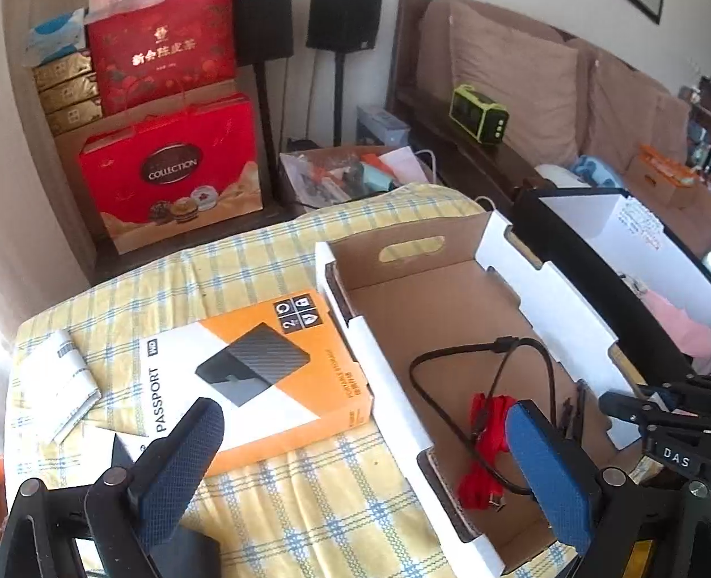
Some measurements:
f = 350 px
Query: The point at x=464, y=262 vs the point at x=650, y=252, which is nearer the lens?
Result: The point at x=464, y=262.
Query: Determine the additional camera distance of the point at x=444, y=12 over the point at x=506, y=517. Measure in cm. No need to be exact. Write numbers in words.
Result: Fifty-eight centimetres.
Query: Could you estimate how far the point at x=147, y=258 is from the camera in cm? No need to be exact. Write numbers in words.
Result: Sixty centimetres.
